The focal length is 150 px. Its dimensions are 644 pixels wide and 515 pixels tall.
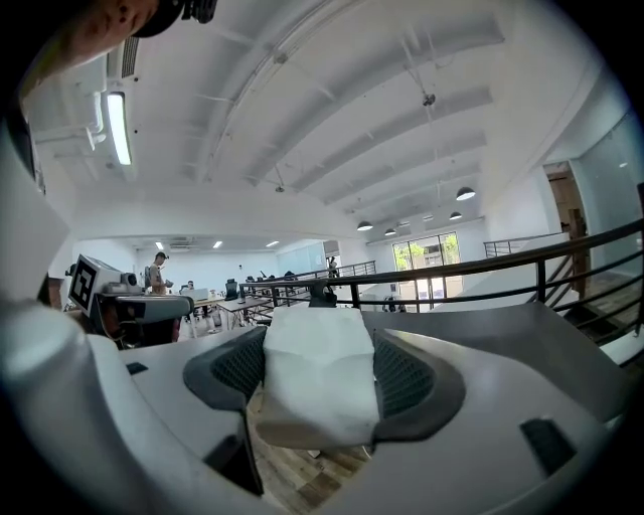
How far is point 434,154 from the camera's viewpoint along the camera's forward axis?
3.236 meters

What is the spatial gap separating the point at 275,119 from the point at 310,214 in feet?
11.160

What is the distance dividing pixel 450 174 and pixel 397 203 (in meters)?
2.473

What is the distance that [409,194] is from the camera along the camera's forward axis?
535.2 cm

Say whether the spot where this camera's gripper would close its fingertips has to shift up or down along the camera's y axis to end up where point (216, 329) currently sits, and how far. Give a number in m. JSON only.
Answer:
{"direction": "down", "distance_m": 1.661}

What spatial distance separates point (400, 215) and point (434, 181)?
96.77 inches

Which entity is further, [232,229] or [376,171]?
[376,171]

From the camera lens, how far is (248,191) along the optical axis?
12.360 ft

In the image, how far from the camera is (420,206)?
6.135 metres

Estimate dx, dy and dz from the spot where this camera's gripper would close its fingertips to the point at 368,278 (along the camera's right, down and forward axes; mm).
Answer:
(383, 108, 1081)

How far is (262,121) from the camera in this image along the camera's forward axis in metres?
2.059

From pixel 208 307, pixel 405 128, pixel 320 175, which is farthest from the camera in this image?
pixel 208 307

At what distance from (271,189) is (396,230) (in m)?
5.852

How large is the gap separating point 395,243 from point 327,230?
3608 mm

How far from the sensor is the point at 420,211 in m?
6.133

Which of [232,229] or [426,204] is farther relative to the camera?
[426,204]

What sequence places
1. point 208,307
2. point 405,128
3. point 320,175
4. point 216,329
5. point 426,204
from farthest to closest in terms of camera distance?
point 426,204, point 208,307, point 320,175, point 216,329, point 405,128

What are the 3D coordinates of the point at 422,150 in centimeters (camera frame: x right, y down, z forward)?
(268.6, -289.5, 314.8)

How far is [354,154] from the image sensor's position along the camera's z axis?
10.724 ft

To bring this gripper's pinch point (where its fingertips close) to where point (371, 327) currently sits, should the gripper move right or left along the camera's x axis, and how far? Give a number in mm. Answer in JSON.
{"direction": "right", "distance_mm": 292}

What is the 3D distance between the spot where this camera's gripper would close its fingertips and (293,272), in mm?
6948

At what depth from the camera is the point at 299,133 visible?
7.859 ft

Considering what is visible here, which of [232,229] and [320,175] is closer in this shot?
[232,229]

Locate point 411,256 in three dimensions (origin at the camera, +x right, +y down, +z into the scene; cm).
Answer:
(424.2, -5.3, 665.9)

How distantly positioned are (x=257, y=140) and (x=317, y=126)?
1.246 meters

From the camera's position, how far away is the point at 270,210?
422.5cm

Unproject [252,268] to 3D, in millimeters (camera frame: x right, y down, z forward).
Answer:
(-3432, 490, 7093)
